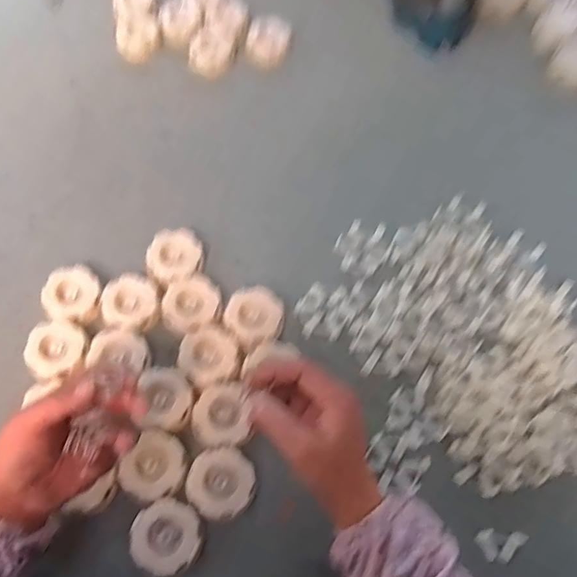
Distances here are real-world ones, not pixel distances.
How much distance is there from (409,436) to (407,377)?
0.064 m

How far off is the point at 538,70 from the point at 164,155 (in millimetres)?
538

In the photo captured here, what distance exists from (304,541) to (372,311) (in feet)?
0.823

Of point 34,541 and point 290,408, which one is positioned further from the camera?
point 290,408

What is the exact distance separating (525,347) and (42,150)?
60.6cm

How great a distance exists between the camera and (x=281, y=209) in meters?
0.649

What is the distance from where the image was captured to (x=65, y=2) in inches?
30.42

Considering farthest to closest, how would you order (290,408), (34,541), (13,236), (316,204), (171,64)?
(171,64) → (316,204) → (13,236) → (290,408) → (34,541)

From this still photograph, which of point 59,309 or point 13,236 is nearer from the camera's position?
point 59,309

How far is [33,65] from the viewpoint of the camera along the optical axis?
0.698 m

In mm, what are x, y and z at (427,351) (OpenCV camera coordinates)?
(143, 69, 540)

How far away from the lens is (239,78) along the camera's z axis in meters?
0.738

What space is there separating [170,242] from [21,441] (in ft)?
0.938

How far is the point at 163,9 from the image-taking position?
0.785m

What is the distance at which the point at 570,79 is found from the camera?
77.3 centimetres

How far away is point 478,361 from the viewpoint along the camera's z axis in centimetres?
52.3

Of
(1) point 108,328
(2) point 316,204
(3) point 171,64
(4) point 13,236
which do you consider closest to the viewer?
(1) point 108,328

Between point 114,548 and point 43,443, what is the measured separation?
14.0 centimetres

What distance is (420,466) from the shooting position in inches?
18.47

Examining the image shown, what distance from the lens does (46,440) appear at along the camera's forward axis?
0.346 m

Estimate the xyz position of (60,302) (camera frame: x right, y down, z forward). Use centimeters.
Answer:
(-24.4, 1.5, 51.9)

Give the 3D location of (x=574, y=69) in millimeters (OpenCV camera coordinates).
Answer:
(375, -282, 770)
